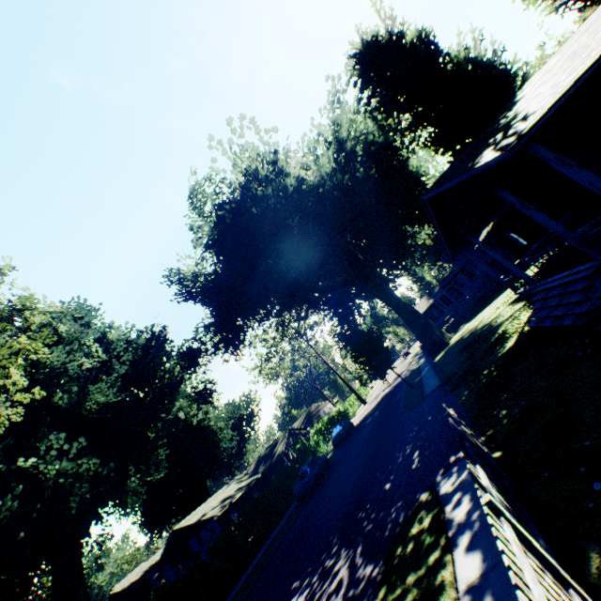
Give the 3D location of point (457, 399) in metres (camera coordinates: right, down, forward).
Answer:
(6.48, 4.08, 12.38)

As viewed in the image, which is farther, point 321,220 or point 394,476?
point 321,220

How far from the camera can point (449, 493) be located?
6.82 metres

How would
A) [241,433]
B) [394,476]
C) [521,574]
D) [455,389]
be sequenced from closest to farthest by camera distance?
[521,574], [394,476], [455,389], [241,433]

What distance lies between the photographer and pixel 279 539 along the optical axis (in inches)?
671

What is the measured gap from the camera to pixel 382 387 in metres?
51.8

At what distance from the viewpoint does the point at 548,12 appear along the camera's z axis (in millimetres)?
20047

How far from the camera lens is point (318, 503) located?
56.0 feet

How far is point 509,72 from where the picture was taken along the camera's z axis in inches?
682

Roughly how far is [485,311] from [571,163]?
78.2ft

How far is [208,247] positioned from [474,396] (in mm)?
26570

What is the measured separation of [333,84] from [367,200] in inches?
363

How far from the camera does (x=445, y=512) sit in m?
6.33

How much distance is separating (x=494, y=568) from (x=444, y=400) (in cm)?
1033

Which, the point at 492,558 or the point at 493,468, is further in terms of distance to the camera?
the point at 493,468

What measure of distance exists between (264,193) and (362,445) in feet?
75.4

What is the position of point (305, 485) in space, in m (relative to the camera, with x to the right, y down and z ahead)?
(0.36, 13.05, 21.14)

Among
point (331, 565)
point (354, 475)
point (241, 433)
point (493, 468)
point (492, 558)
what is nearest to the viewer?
point (492, 558)

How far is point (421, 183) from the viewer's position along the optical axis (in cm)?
2475

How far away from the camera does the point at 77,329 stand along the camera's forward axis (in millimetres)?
23969

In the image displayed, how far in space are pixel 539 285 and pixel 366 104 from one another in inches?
577

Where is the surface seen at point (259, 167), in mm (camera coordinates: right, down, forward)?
(-3855, -12540, 28359)

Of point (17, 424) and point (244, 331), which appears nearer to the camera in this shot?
point (17, 424)
